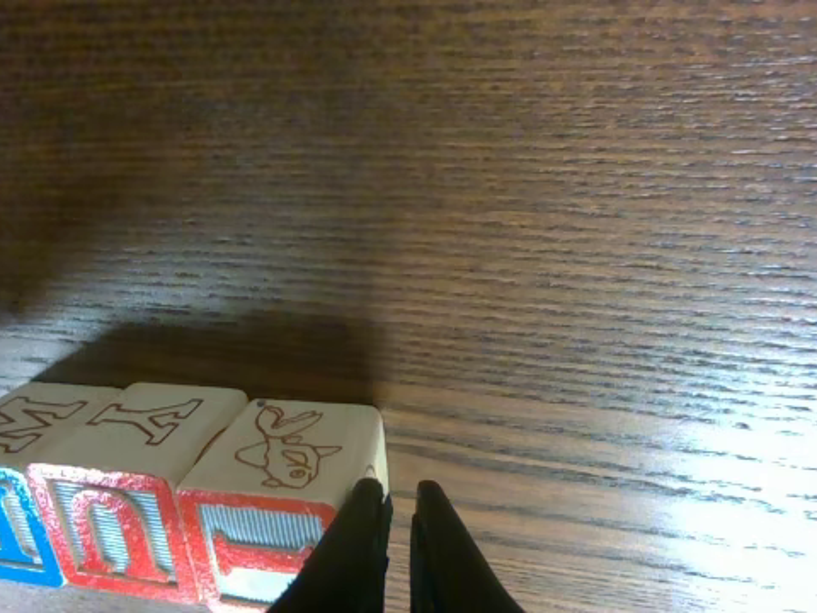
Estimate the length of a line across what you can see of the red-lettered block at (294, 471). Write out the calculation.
Actual span: about 4.3 cm
Opposite edges: (194, 568), (363, 405)
Span in pixels = sqrt((363 - 194)^2 + (568 - 405)^2) = 235 px
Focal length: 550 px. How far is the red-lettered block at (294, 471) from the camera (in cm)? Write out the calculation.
Depth = focal length * actual span / span in pixels = 550 * 4.3 / 235 = 10.1 cm
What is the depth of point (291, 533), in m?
0.09
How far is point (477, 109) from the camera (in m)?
0.09
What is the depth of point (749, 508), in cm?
10.5
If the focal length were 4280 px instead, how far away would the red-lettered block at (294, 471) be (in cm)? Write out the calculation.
Depth = focal length * actual span / span in pixels = 4280 * 4.3 / 235 = 78.3 cm
